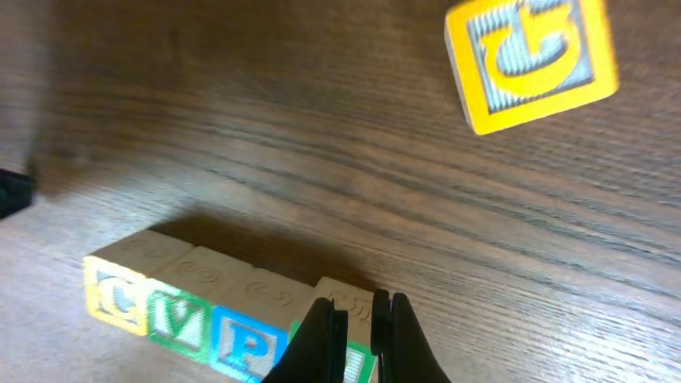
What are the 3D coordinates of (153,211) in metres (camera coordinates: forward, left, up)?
(0.162, 0.086, -0.010)

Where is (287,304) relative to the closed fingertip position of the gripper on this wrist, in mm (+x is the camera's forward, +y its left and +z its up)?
(37, 19, -9)

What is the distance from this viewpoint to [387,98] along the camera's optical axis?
120 mm

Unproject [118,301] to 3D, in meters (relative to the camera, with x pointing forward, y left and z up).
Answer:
(0.139, 0.089, -0.045)

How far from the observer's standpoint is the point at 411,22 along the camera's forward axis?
0.11 metres

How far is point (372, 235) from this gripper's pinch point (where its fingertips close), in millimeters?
45

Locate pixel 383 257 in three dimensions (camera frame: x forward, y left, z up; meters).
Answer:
(0.135, -0.018, -0.026)

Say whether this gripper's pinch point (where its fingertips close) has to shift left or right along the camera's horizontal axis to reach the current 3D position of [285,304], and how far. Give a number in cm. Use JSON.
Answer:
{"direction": "left", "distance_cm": 2.0}

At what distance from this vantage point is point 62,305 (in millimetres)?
199

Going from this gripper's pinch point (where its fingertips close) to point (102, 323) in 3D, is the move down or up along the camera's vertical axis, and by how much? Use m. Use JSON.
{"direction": "down", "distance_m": 0.041}

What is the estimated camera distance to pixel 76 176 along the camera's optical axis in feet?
0.56

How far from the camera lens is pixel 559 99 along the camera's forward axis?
0.08 meters

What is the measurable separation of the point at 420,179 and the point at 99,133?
5.76 inches

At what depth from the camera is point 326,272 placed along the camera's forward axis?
144mm

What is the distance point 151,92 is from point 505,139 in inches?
5.52

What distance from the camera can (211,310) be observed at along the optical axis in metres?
0.12

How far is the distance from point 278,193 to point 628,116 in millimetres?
120

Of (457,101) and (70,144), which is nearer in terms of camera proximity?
(457,101)

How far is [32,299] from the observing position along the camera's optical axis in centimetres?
20.5

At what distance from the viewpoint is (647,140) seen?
102 millimetres

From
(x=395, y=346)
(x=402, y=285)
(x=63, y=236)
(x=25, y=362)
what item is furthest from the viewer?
(x=25, y=362)

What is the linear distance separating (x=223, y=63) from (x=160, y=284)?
0.09 metres

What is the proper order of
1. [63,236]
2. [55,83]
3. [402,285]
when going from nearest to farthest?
[402,285]
[55,83]
[63,236]

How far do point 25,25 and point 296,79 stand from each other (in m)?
0.13

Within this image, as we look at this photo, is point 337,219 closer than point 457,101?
No

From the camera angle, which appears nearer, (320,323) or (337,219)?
(320,323)
